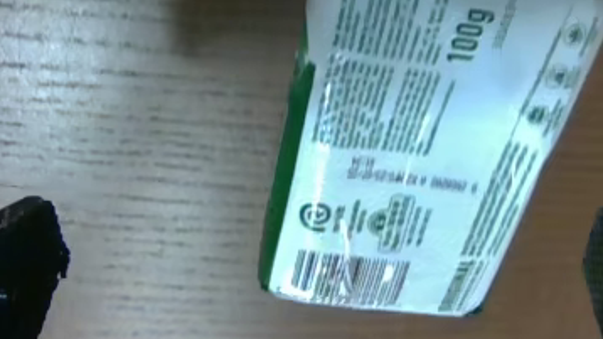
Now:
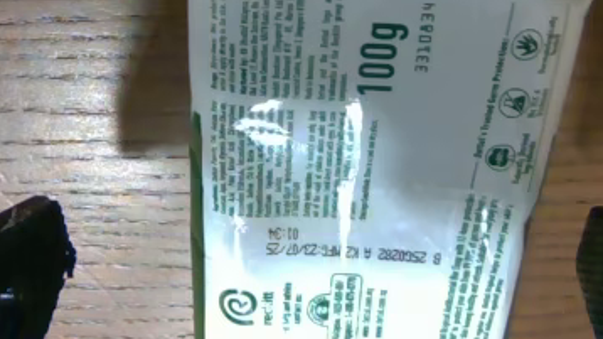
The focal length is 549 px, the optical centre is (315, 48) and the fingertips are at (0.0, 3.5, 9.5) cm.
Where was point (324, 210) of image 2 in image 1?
[398, 146]
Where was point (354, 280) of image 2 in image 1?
[408, 200]
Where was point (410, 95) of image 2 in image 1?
[484, 64]
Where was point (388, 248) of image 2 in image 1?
[439, 177]
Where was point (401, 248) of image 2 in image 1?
[449, 178]
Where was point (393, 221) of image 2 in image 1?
[448, 158]
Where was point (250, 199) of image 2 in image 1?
[344, 134]
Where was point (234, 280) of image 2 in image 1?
[317, 196]
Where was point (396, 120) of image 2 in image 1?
[470, 82]
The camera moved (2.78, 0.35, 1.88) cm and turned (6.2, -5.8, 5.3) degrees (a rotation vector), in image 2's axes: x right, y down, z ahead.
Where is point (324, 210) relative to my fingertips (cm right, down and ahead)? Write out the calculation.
In image 1: (398, 146)
Lens distortion: small
Corrected for the turn = (398, 146) rotated by (-6.2, 5.8, -5.3) degrees = (471, 200)
Disparity in x = 471 - 324 = 147 px
Pixels from centre = 471 - 315 = 156 px
Depth = (focal length * move right - pixels from centre * move ahead) / disparity = (549 * 2.78 - 156 * 1.88) / 147 = (1526.22 - 293.28) / 147 = 1232.94 / 147 = 8.4 cm
Right of the camera = (x - centre x) * depth / focal length = (324 - 315) * 8.4 / 549 = 0.1 cm
Down from the camera = (y - centre y) * depth / focal length = (210 - 48) * 8.4 / 549 = 2.5 cm
Offset = (right, down, depth) - fingertips = (0.1, 2.5, 8.4) - (0.0, 3.5, 9.5) = (0.1, -1.0, -1.1) cm
Is that point where the fingertips would close? maybe
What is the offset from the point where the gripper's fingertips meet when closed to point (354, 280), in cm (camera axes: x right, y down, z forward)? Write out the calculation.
In image 1: (408, 200)
Lens distortion: small
Corrected for the turn = (408, 200) rotated by (-6.2, 5.8, -5.3) degrees = (488, 258)
Disparity in x = 488 - 354 = 134 px
Pixels from centre = 488 - 315 = 173 px
Depth = (focal length * move right - pixels from centre * move ahead) / disparity = (549 * 2.78 - 173 * 1.88) / 134 = (1526.22 - 325.24) / 134 = 1200.98 / 134 = 9.0 cm
Right of the camera = (x - centre x) * depth / focal length = (354 - 315) * 9.0 / 549 = 0.6 cm
Down from the camera = (y - centre y) * depth / focal length = (280 - 48) * 9.0 / 549 = 3.8 cm
Offset = (right, down, depth) - fingertips = (0.6, 3.8, 9.0) - (0.0, 3.5, 9.5) = (0.6, 0.3, -0.5) cm
Is that point where the fingertips would close? yes
